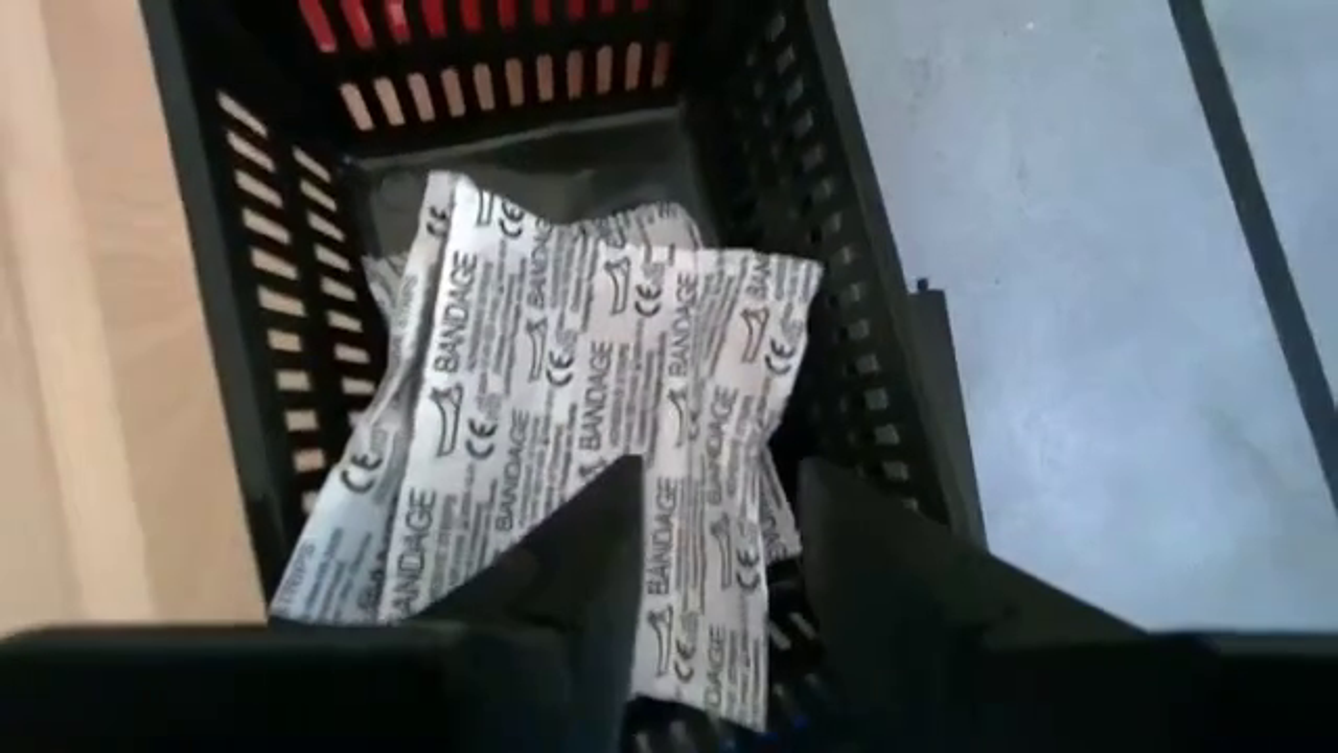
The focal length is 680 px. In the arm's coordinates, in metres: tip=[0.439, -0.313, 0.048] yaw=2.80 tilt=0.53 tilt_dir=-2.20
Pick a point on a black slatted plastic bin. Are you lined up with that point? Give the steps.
Black slatted plastic bin: at (220, 314)
Going straight down, the gripper lands at: (692, 484)
Error right in the picture ≈ -0.078 m
Error up in the picture ≈ 0.025 m
Picture right, in the arm's axes = (cos(yaw), sin(yaw)) = (cos(2.80), sin(2.80)) = (-0.942, 0.335)
Picture up, in the arm's axes = (-sin(yaw), cos(yaw)) = (-0.335, -0.942)
Move = error right × picture right + error up × picture up = -0.078 × (-0.942, 0.335) + 0.025 × (-0.335, -0.942) = (0.065, -0.050) m
Target = tip + move = (0.439, -0.313) + (0.065, -0.050) = (0.504, -0.363) m
Length of the move = √(0.065² + (-0.050)²) = 0.082 m
Lined up (within 0.02 m)? 0.082 ≥ 0.02, so no
